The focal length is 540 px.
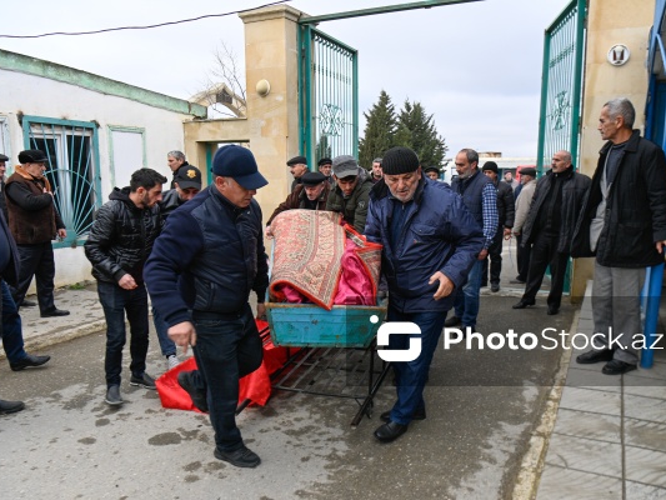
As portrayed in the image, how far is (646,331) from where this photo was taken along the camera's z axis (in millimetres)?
4357

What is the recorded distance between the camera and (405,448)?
3.45 meters

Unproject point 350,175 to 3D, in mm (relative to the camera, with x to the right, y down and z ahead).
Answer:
(165, -706, 5156)

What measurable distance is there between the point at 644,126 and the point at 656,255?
263cm

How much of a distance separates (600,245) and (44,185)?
596 centimetres

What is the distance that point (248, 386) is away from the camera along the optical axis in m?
4.05

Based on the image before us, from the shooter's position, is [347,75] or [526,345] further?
[347,75]

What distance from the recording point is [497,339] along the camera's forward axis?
559 centimetres

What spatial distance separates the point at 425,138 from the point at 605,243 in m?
43.9

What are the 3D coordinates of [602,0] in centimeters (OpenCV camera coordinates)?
(304, -281, 620)

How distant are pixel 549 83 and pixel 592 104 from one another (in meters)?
1.47

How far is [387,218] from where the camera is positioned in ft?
11.6

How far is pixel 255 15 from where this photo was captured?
8.05 metres

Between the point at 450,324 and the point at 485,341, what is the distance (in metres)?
0.54

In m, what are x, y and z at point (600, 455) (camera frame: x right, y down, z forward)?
(1.57, 1.21, 3.24)

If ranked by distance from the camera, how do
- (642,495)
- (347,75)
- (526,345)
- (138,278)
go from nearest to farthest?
(642,495) < (138,278) < (526,345) < (347,75)

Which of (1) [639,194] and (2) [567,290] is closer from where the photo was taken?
(1) [639,194]

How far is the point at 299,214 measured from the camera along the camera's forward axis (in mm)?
4154

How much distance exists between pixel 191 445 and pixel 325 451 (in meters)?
0.88

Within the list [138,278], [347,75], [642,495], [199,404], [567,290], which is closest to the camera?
[642,495]

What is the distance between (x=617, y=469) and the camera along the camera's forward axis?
3087mm

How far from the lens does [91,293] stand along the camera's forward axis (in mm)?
7596

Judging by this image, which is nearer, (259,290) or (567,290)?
(259,290)
